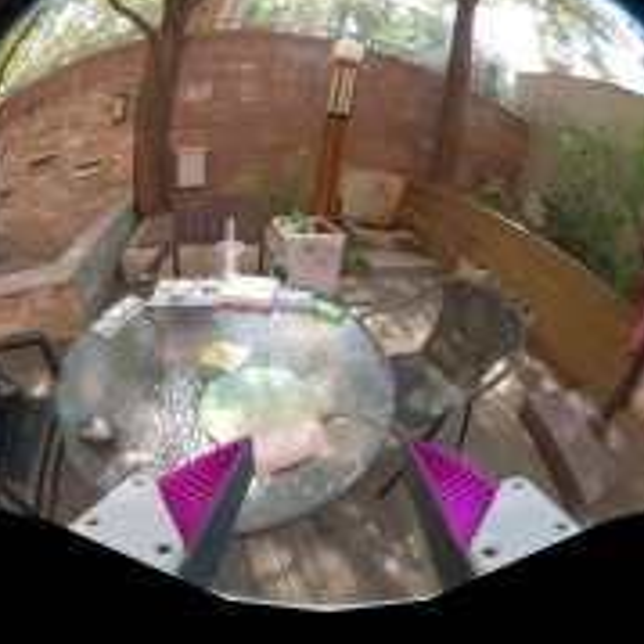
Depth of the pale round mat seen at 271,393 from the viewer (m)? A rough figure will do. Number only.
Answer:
0.6
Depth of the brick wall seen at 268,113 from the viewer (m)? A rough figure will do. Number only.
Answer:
3.0
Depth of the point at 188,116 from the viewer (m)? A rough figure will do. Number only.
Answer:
2.7
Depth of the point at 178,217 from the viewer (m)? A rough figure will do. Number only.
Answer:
1.4
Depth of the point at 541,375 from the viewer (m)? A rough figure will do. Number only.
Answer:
2.0
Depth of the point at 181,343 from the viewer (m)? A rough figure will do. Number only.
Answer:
0.7
